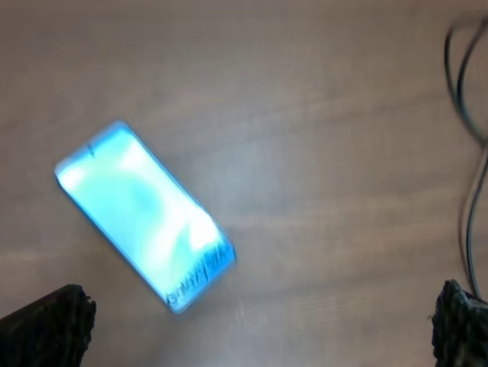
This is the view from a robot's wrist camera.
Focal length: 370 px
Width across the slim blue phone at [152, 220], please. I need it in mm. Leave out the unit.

75

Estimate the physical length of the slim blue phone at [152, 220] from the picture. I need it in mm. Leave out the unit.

163

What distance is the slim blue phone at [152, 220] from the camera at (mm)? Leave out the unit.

319

